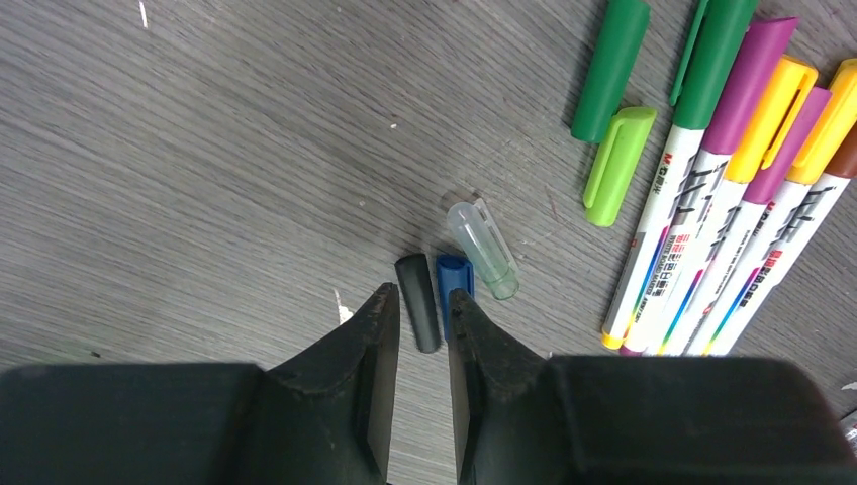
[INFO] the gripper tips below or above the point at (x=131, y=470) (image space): Above
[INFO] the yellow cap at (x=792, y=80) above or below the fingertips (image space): Above
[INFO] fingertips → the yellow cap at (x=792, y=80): 13.5 centimetres
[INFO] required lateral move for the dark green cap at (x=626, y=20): Right
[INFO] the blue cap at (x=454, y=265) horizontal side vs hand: Right
